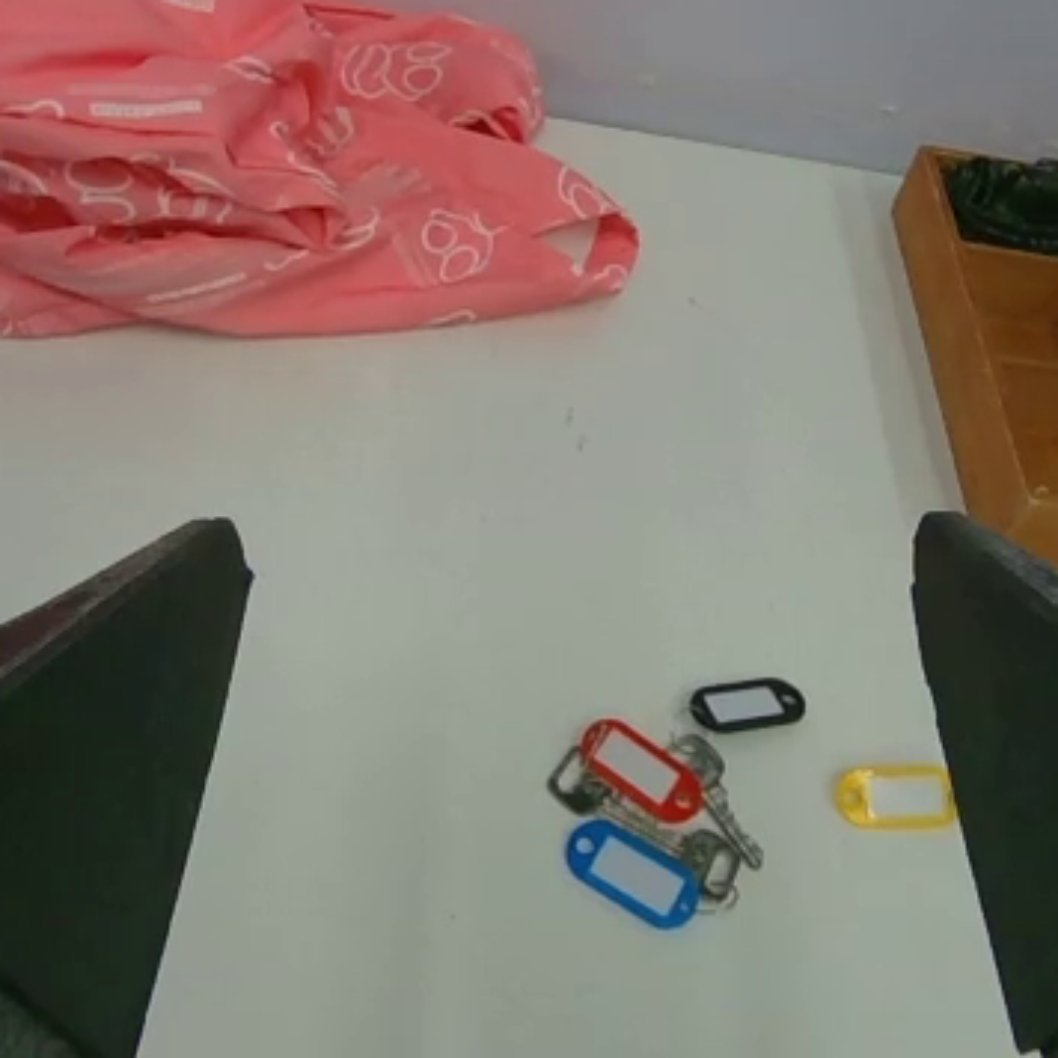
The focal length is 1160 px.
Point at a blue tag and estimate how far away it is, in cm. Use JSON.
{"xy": [634, 872], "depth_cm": 39.5}
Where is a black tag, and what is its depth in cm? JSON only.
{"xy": [747, 705], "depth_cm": 44.5}
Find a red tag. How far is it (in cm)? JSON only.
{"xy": [640, 768], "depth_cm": 42.2}
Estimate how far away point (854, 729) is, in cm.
45.3
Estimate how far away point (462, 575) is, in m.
0.468
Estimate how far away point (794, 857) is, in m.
0.413
